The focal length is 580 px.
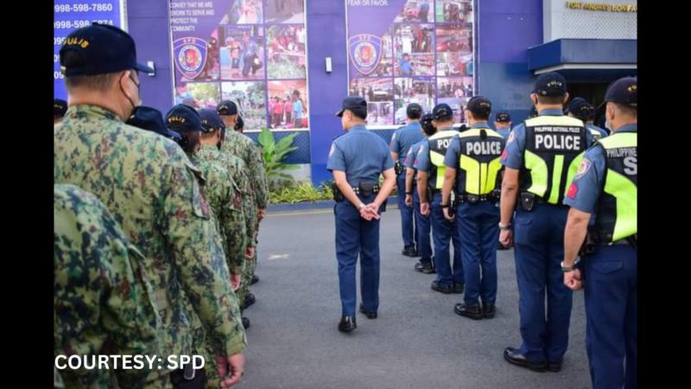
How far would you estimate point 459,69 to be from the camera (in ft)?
49.1

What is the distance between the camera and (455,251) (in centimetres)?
670

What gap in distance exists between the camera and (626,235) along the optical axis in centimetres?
320

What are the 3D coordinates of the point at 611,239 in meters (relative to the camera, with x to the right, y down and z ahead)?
(1.50, 0.25, 3.24)

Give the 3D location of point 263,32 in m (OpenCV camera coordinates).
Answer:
(-2.04, -4.01, 14.25)

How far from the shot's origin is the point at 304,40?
14.4 meters

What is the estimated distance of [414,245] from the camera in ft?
28.3

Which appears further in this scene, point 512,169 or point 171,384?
point 512,169

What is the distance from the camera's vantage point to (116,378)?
181cm

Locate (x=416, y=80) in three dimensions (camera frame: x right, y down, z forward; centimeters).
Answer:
(182, -291, 1475)

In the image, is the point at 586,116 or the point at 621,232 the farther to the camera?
the point at 586,116

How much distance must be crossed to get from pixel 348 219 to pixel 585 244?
8.00ft

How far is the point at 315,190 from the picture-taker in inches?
560

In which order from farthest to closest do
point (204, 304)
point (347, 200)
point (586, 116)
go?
point (586, 116) > point (347, 200) > point (204, 304)

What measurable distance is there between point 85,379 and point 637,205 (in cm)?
266

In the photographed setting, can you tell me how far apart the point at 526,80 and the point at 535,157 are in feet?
38.4

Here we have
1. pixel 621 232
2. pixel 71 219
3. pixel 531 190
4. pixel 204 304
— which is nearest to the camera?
pixel 71 219

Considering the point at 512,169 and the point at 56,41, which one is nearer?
the point at 512,169

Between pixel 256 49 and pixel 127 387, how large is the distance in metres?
13.1

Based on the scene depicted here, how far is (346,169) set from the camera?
5.46 metres

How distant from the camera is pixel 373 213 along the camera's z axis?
5355 millimetres

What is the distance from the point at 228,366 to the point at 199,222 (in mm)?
585

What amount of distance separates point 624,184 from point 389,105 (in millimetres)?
11739
